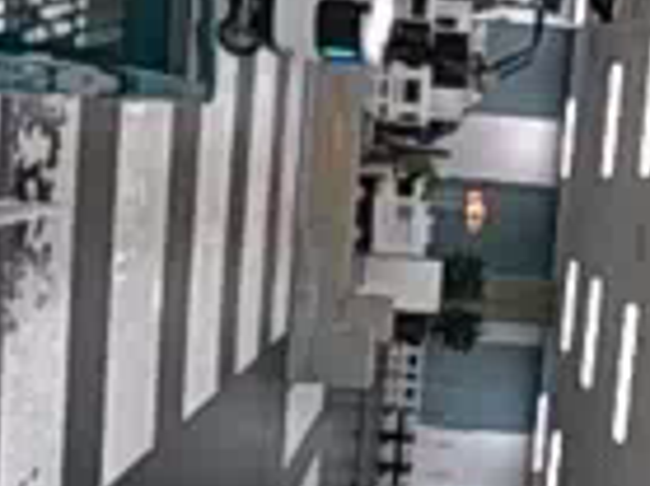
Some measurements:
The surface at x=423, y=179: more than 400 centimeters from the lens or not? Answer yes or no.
yes
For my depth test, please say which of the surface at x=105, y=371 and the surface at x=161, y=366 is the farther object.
the surface at x=161, y=366
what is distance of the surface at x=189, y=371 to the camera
about 427 centimeters
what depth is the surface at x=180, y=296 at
about 402 centimeters
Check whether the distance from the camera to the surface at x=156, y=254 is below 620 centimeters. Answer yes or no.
yes
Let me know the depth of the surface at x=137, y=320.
about 357 centimeters
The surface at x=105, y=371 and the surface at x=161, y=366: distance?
about 61 centimeters
